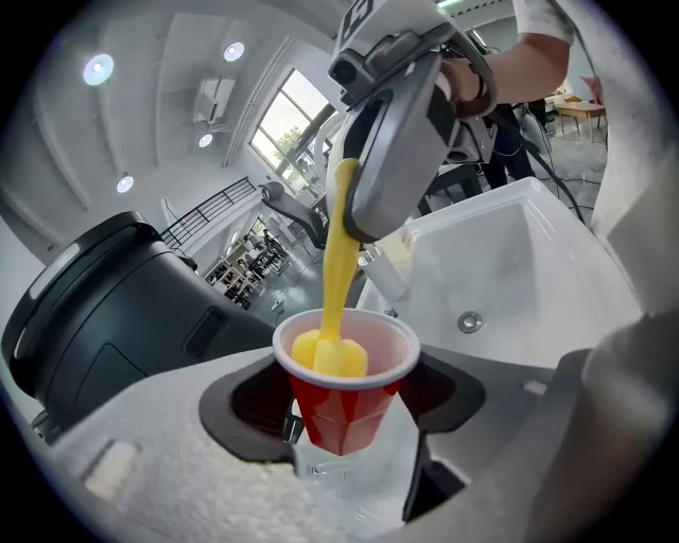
What is the Euclidean distance between the red cup near (343, 408) and pixel (265, 196) in cm?
=> 148.3 cm
Depth of pixel (293, 310) from the viewer in cm?
=> 205.1 cm
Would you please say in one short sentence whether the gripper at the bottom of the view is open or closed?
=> The gripper is open.
Judging from the image, how far is pixel (366, 123) from the drain near (467, 322) in cm?
=> 43.5 cm
Is the red cup near (343, 408) farther from the camera than the drain near (467, 322)?
=> Nope
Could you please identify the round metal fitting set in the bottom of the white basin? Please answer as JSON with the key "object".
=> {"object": "drain"}
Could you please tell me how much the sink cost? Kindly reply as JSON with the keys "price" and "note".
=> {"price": null, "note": "The price can't be told from the photo."}
